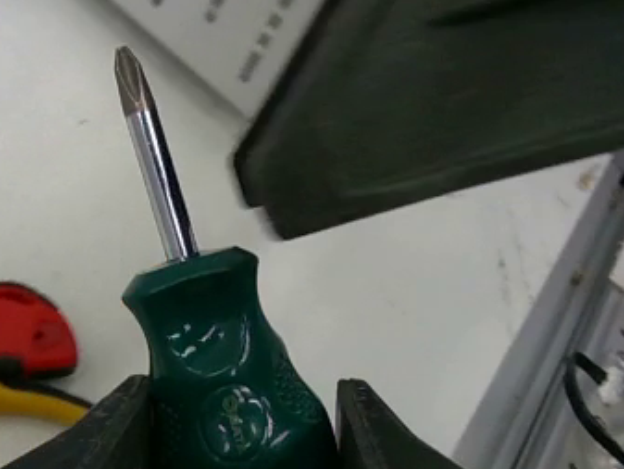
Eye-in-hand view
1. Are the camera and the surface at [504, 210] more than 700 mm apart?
no
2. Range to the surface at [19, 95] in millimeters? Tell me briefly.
Roughly 366 mm.
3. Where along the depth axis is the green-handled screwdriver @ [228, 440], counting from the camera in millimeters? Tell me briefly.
About 119 mm from the camera.
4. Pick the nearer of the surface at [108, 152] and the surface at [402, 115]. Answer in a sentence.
The surface at [402, 115] is closer to the camera.
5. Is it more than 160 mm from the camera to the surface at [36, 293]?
yes
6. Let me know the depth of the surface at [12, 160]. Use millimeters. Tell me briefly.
341 mm, roughly.
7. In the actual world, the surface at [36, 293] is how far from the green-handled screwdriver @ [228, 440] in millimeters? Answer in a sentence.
The distance is about 193 mm.
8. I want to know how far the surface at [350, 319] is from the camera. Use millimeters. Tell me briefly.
Maybe 384 mm.
